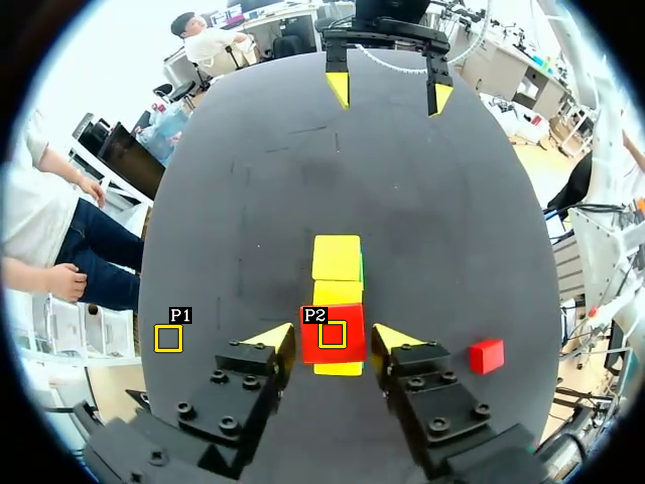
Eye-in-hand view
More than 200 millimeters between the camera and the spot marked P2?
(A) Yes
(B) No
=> (B) No
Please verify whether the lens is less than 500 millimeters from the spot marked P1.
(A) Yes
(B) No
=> (A) Yes
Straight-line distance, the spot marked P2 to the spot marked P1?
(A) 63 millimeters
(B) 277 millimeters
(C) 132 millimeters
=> (B) 277 millimeters
